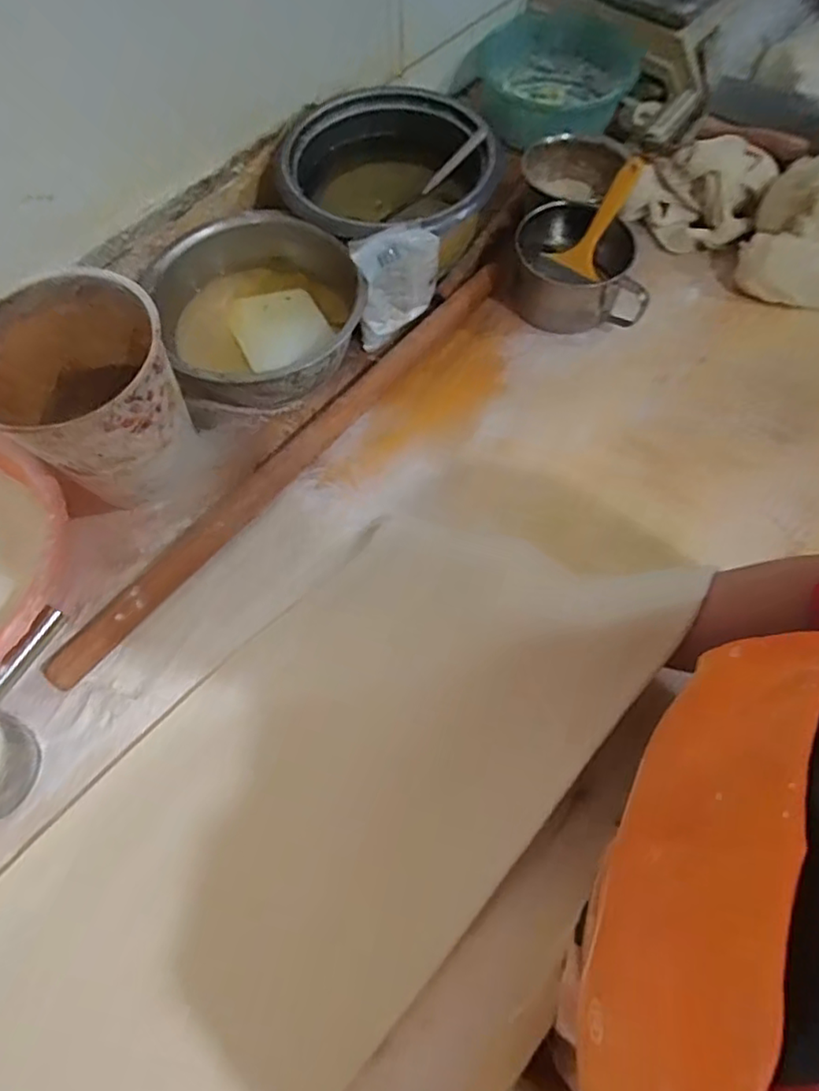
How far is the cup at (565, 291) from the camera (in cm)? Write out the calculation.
Edges: (503, 292), (647, 292)
Actual span ~ 17.3 cm
Span in pixels = 647 - 503 = 144 px
Focal length ~ 620 px
Depth = focal length * actual span / span in pixels = 620 * 17.3 / 144 = 74.5 cm
